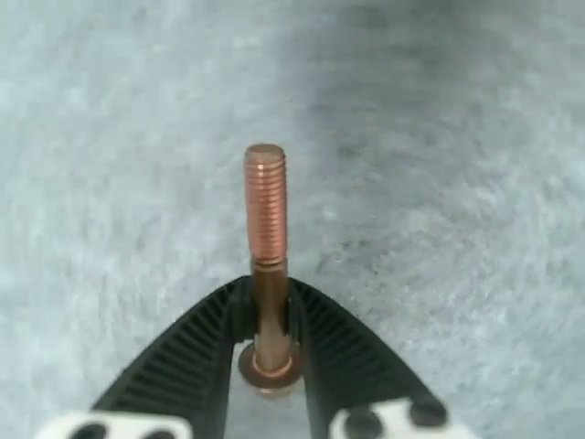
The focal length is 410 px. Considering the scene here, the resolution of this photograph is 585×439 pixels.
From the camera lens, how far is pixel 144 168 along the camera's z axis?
0.18 meters

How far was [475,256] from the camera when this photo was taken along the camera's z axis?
203 millimetres

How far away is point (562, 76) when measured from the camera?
0.572 ft

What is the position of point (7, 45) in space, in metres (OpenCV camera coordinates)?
(-0.113, -0.070, 0.164)

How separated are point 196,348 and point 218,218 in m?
0.10

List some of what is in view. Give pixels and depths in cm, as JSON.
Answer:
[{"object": "bolt", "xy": [266, 200], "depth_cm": 10.3}]

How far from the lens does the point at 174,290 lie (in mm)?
204

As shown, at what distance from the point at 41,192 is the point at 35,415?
0.13m

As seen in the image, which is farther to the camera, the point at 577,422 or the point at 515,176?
the point at 577,422

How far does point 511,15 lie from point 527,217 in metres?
0.09

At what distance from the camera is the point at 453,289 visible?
20.9 centimetres

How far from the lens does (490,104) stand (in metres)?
0.18

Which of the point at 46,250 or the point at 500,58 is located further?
the point at 46,250

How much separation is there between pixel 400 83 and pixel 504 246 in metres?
0.10

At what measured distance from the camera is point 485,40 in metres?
0.17

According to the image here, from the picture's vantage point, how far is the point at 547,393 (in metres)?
0.24

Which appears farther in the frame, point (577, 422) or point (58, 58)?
point (577, 422)

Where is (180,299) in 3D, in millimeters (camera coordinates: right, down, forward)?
(-55, 40, 206)
